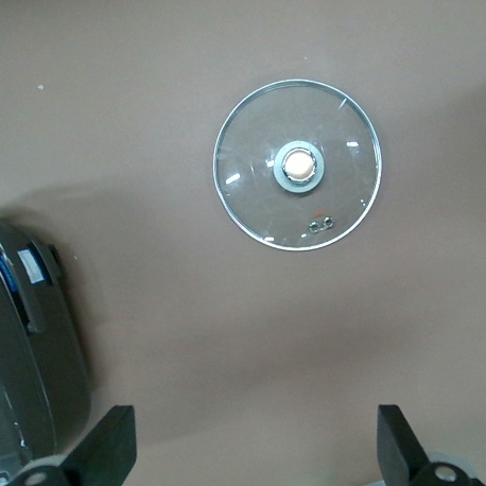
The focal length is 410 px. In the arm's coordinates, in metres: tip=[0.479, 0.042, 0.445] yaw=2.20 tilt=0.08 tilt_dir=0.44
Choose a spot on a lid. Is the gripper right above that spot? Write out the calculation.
Lid: pixel (297, 166)
Going straight down, the gripper lands at: (281, 251)
Offset right in the image ≈ 0.025 m
Offset up in the image ≈ 0.119 m
Image right, in the arm's axes = (cos(yaw), sin(yaw)) = (cos(2.20), sin(2.20)) = (-0.589, 0.808)
Image up, in the arm's axes = (-sin(yaw), cos(yaw)) = (-0.808, -0.589)
Move = offset right × image right + offset up × image up = 0.025 × (-0.589, 0.808) + 0.119 × (-0.808, -0.589) = (-0.111, -0.050) m
Goal = tip + move = (0.479, 0.042) + (-0.111, -0.050) = (0.368, -0.008) m
Distance to move = √((-0.111)² + (-0.050)²) = 0.122 m
Lined up (within 0.02 m)? 0.122 ≥ 0.02, so no
